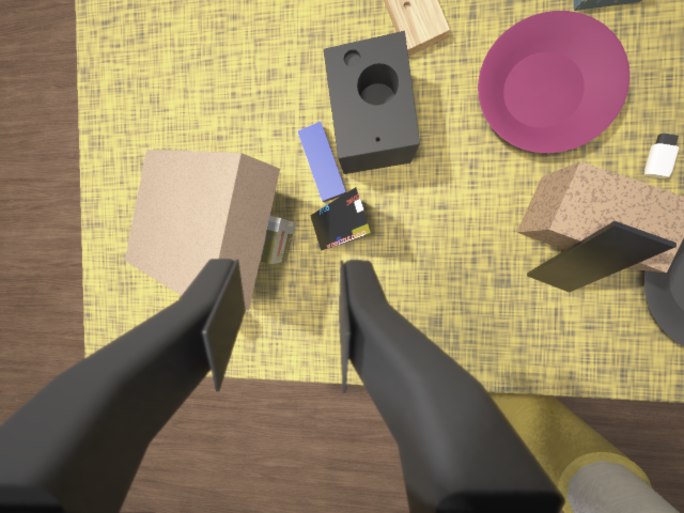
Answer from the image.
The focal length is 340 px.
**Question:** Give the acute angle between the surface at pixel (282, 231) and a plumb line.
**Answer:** 1°.

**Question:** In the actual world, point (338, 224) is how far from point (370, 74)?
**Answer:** 0.152 m.

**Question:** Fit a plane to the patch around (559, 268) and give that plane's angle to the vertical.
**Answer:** 28°.

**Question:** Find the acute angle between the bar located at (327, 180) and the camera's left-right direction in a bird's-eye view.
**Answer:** 71°.

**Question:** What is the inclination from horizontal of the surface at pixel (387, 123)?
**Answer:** 0°.

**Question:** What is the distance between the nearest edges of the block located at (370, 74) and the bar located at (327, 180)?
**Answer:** 0.005 m.

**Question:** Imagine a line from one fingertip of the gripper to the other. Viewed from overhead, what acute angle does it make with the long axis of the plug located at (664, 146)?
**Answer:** 78°.

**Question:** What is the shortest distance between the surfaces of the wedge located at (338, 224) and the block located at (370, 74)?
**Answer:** 0.031 m.

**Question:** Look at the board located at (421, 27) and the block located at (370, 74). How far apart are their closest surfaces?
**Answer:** 0.016 m.

